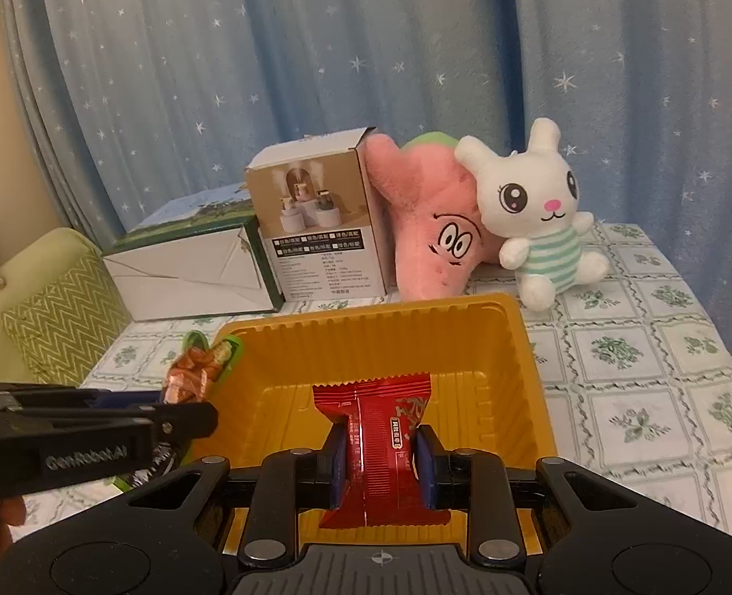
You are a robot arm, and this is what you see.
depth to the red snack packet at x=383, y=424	13 cm
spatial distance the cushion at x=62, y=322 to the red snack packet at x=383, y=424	121 cm
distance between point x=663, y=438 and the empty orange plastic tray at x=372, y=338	26 cm
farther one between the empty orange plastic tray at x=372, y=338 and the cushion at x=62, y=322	the cushion
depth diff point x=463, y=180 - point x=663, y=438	17 cm
